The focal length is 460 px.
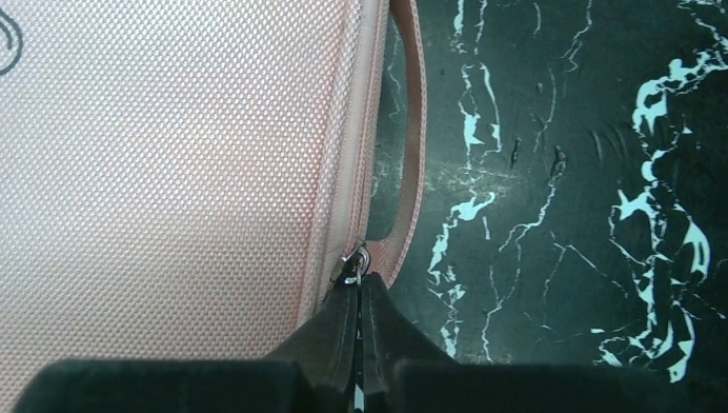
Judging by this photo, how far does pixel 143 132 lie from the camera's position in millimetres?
123

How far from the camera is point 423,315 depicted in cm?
21.7

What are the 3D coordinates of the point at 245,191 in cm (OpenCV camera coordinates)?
(-3.1, -0.4, 12.1)

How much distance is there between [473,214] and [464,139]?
0.037m

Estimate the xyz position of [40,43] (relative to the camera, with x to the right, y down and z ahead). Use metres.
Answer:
(-0.090, -0.045, 0.127)

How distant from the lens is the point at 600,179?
0.224 m

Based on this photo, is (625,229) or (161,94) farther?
(625,229)

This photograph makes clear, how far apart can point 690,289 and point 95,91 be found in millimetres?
265

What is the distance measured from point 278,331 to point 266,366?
0.304 feet

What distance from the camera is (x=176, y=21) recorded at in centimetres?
12.4

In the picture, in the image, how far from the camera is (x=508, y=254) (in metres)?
0.220

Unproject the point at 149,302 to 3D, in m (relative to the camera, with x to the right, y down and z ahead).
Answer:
(-0.058, 0.026, 0.121)

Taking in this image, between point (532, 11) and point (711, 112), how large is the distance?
0.340 feet

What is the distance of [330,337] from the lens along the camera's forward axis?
89mm

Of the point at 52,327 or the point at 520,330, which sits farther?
the point at 520,330

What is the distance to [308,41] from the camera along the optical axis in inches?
4.78

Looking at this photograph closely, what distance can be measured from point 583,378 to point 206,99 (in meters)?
0.114

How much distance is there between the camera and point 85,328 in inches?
4.83

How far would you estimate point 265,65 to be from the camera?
122mm

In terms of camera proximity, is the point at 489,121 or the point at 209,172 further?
the point at 489,121

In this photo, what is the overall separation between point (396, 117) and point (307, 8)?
10.5cm
